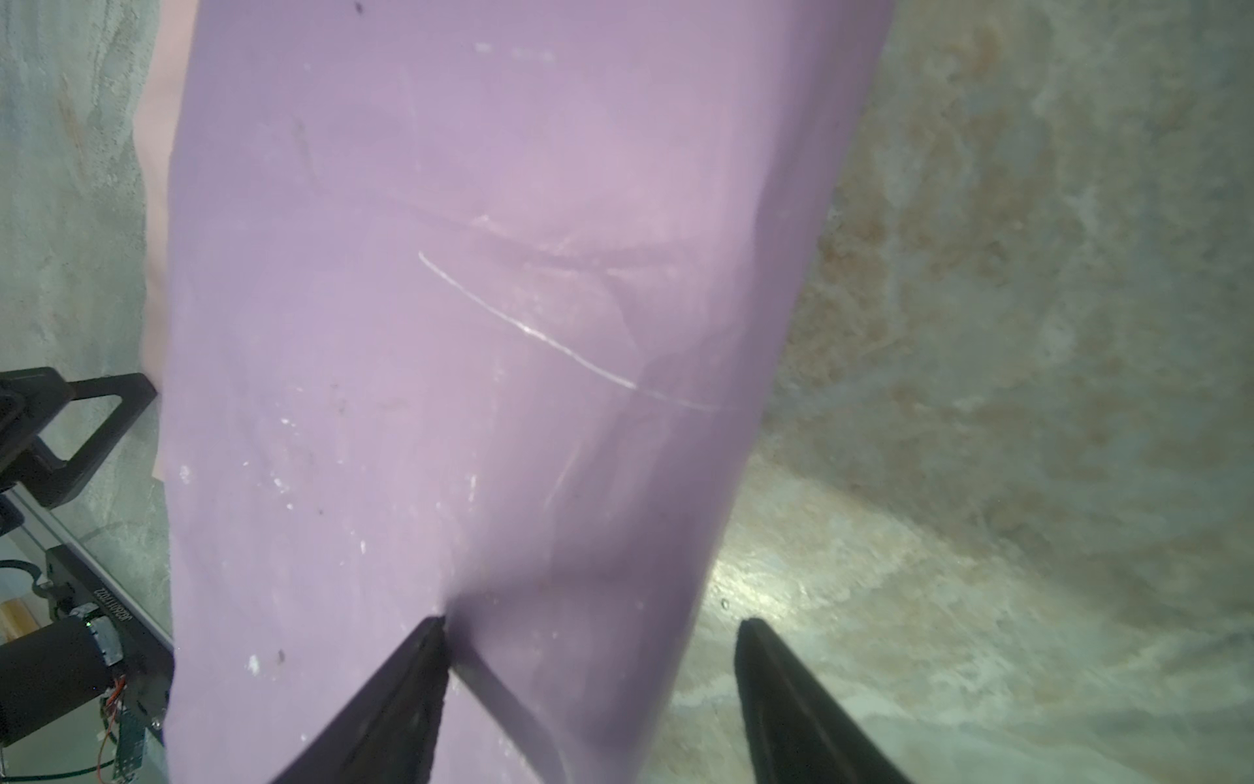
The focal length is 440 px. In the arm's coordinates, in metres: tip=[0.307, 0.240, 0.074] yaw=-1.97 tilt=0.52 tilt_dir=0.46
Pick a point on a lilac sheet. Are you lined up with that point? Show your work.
Lilac sheet: at (498, 208)
Where the gripper would land: (663, 525)
Offset right in the image ≈ -0.005 m
Offset up in the image ≈ 0.079 m
Image right, in the arm's axes = (cos(yaw), sin(yaw)) = (cos(-1.97), sin(-1.97)) = (-0.389, -0.921)
Image up, in the arm's axes = (-sin(yaw), cos(yaw)) = (0.921, -0.389)
Move = offset right × image right + offset up × image up = -0.005 × (-0.389, -0.921) + 0.079 × (0.921, -0.389) = (0.075, -0.026) m
Goal = tip + move = (0.307, 0.240) + (0.075, -0.026) = (0.382, 0.214) m
Length of the move = √(0.075² + (-0.026)²) = 0.079 m
Lined up (within 0.02 m)? 0.079 ≥ 0.02, so no
